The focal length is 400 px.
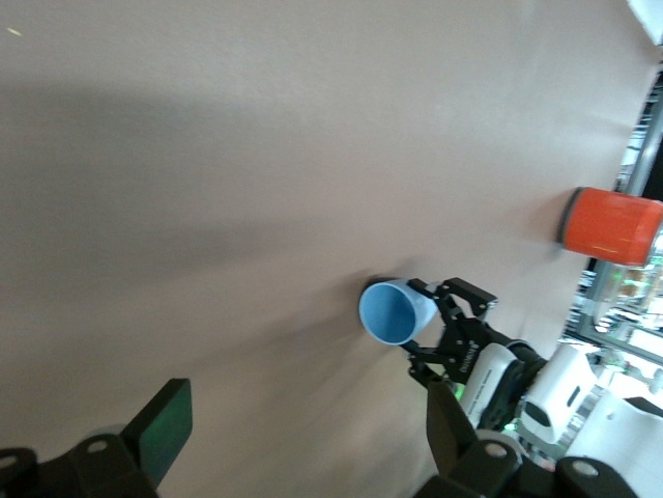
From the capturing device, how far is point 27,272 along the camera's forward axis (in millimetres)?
251

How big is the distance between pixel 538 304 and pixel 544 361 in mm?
827

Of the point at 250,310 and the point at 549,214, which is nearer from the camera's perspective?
the point at 250,310

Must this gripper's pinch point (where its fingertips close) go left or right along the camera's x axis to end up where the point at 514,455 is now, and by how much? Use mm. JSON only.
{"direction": "right", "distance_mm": 57}

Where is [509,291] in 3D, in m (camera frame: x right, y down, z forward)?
(0.406, 0.087, 0.932)

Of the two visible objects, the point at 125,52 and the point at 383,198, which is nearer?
the point at 125,52

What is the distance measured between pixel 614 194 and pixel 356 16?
3.168ft

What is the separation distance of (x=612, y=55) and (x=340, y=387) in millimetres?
1009

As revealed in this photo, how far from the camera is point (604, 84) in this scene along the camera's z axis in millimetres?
979

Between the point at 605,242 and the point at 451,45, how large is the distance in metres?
0.79

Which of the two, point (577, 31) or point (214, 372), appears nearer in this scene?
point (214, 372)

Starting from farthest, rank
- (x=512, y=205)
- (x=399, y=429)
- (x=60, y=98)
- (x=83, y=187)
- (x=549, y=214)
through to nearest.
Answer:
(x=549, y=214) > (x=512, y=205) > (x=399, y=429) > (x=83, y=187) > (x=60, y=98)

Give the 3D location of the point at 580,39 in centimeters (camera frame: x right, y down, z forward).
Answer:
(48.2, -41.8, 78.0)

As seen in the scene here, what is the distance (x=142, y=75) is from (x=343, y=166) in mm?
212

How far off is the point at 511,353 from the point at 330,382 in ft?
0.75

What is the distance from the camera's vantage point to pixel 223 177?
1.077ft

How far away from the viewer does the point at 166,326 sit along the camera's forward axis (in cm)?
33.2

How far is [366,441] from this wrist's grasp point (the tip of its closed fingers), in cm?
54.9

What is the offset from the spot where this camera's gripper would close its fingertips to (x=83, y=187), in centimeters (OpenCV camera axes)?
(-15.3, -10.5, 9.5)

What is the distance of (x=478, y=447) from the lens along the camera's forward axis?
0.11m

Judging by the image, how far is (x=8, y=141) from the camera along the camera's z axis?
0.742ft

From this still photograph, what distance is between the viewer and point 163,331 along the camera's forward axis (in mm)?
331

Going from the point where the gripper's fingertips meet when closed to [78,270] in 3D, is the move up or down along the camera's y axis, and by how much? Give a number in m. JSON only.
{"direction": "up", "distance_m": 0.051}

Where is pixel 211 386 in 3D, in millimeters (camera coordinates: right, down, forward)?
(-119, 128, 387)

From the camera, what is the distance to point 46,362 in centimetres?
27.5

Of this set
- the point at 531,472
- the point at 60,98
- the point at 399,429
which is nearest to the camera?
the point at 531,472

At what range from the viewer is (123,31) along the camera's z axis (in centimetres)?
24.9
